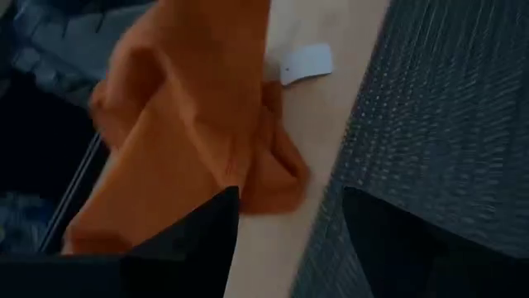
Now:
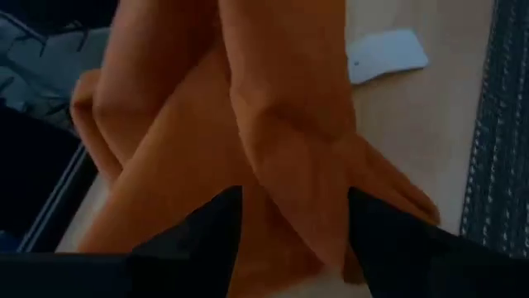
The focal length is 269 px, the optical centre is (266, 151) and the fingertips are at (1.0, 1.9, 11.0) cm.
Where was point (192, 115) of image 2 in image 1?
[157, 116]
